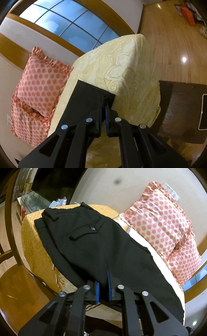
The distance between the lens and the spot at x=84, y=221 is 0.180 m.
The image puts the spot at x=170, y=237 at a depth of 0.420 m.
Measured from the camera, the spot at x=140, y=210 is 0.449 m away.
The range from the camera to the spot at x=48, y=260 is 0.149 m.
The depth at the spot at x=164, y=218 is 0.397 m.
